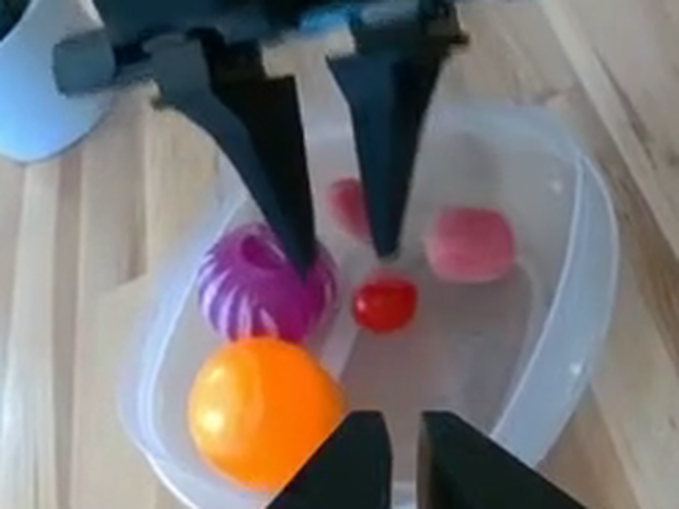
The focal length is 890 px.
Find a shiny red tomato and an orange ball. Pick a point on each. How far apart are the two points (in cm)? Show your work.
Shiny red tomato: at (387, 299), depth ≈ 32.4 cm
Orange ball: at (264, 395), depth ≈ 30.2 cm
Offset across the image ≈ 5.4 cm
Depth offset = 32.4 - 30.2 = 2.2 cm
Distance = √(offset across the image² + depth offset²) = √(5.4² + 2.2²) = 5.8 cm
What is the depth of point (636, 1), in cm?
37.3
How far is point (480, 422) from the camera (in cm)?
30.2
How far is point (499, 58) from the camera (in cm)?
39.3
